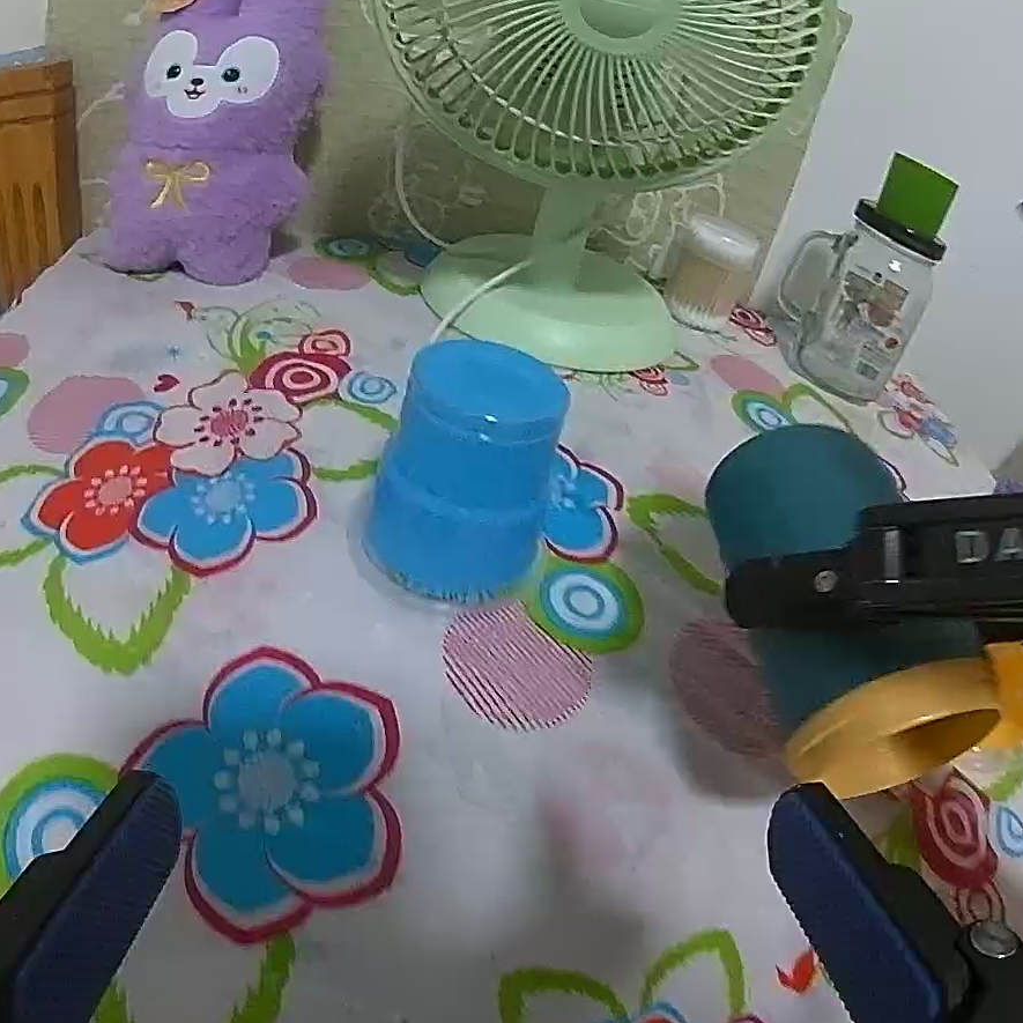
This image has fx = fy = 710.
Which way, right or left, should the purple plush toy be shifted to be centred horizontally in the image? right
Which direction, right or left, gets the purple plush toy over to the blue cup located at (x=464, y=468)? right
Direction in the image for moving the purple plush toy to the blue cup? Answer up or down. down
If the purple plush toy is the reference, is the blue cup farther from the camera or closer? closer
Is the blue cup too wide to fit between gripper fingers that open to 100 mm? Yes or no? no
